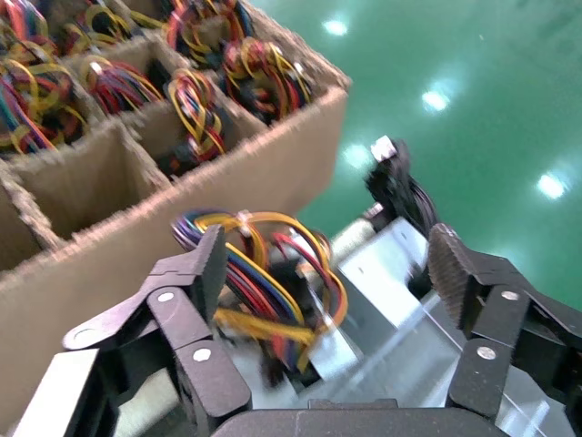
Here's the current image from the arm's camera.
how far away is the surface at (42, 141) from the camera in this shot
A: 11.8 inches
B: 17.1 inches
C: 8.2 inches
A
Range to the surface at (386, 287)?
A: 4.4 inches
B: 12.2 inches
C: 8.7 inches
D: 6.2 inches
B
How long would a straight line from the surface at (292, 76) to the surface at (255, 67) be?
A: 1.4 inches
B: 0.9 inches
A
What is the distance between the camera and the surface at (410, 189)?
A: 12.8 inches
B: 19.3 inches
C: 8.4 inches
A
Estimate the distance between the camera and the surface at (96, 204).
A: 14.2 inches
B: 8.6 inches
A
